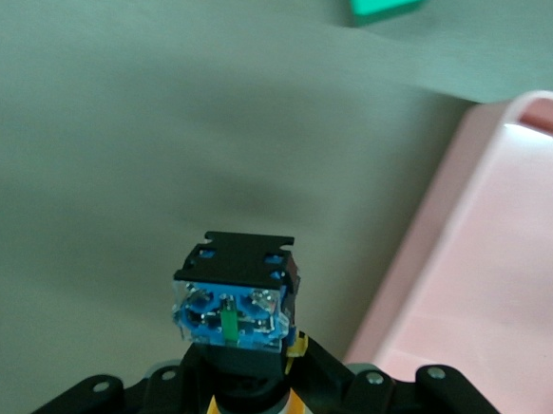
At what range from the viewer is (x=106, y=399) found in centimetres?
10.3

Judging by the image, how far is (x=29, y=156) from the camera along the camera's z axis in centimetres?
37.5

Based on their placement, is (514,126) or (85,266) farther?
(85,266)

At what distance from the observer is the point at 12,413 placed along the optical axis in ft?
1.660

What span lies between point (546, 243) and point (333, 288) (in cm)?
18.9

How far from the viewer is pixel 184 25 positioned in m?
0.309

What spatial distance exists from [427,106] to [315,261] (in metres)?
0.168

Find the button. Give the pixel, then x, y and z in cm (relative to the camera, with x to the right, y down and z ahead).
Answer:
(236, 300), at (-1.1, 2.6, 10.2)

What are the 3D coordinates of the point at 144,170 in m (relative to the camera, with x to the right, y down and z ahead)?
(-0.127, -0.035, 0.357)

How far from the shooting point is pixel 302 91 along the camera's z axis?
308mm

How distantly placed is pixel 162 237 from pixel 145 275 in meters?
0.051

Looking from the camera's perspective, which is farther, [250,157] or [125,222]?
[125,222]

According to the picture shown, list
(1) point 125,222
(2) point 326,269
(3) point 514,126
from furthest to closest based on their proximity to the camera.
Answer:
(1) point 125,222 > (2) point 326,269 > (3) point 514,126

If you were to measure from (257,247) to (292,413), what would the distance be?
0.066 meters

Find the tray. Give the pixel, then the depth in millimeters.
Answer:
[506,291], 328 millimeters

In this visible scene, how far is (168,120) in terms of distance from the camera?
1.106 feet

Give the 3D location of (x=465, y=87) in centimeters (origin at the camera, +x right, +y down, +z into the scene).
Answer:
(14.8, -9.3, 28.4)

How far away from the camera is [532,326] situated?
333 millimetres

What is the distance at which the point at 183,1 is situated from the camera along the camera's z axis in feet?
0.996
